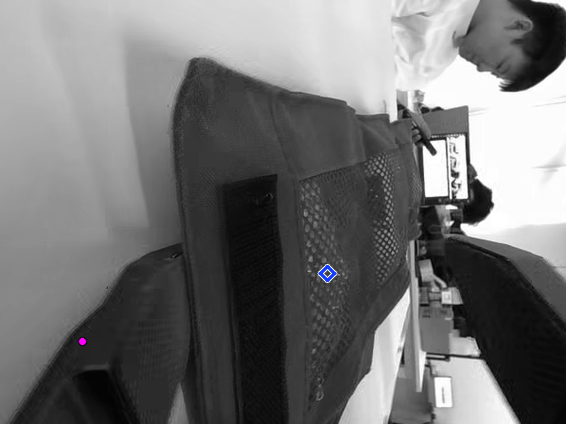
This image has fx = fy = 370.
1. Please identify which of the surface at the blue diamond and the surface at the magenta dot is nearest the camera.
surface at the magenta dot
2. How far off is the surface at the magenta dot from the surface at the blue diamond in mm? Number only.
96
